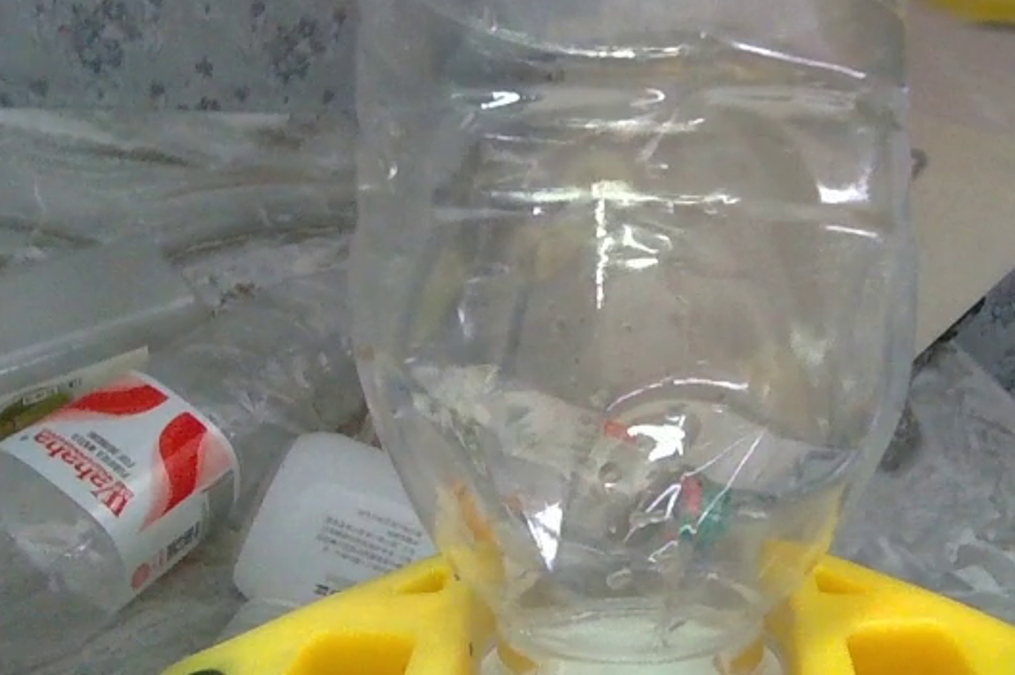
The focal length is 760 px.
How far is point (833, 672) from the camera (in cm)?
6.3
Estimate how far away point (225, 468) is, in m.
0.270
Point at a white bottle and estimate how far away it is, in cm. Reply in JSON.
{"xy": [108, 491], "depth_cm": 23.8}
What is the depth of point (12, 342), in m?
0.268
